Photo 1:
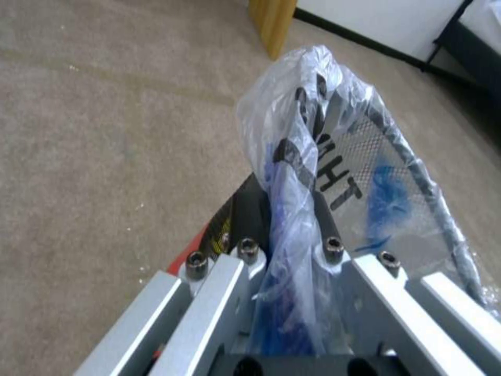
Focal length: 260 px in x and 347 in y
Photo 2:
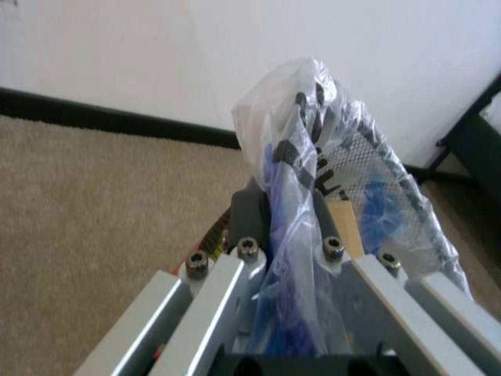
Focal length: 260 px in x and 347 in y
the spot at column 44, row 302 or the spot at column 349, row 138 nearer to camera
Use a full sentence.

Between the spot at column 44, row 302 and the spot at column 349, row 138, the lens is nearest to the spot at column 349, row 138.

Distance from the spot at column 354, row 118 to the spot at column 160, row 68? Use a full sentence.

The spot at column 160, row 68 and the spot at column 354, row 118 sit about 54.1 cm from each other.

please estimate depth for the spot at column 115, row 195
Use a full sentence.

The depth of the spot at column 115, row 195 is 55.8 cm.

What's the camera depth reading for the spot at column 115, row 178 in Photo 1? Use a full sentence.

Relative to the camera, the spot at column 115, row 178 in Photo 1 sits at a depth of 54.0 cm.

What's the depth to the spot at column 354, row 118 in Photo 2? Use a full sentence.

The camera sees the spot at column 354, row 118 in Photo 2 at a depth of 18.2 cm.

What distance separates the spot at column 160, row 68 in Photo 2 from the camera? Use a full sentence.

The estimated depth of the spot at column 160, row 68 in Photo 2 from the camera is 60.4 cm.

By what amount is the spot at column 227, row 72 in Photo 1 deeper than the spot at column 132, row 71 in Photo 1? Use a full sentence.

The depth of the spot at column 227, row 72 in Photo 1 exceeds that of the spot at column 132, row 71 in Photo 1 by 19.3 cm.

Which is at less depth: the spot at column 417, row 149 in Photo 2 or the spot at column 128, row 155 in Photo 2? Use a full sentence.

Between the spot at column 417, row 149 in Photo 2 and the spot at column 128, row 155 in Photo 2, the lens is nearest to the spot at column 128, row 155 in Photo 2.

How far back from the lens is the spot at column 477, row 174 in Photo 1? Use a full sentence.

The spot at column 477, row 174 in Photo 1 has a depth from the camera of 135.3 cm.

